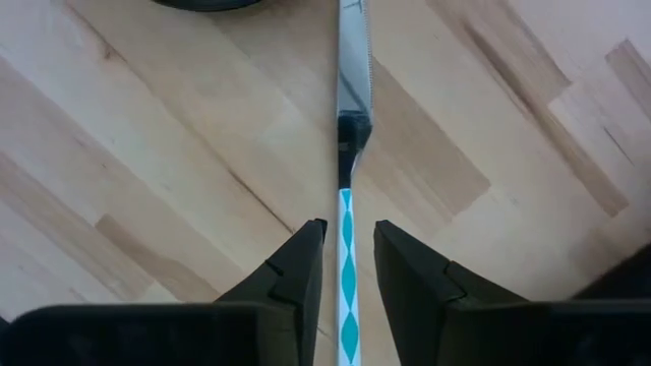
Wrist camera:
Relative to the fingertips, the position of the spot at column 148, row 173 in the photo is higher.
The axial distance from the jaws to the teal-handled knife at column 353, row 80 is 70 mm.
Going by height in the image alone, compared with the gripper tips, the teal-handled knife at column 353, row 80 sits higher.
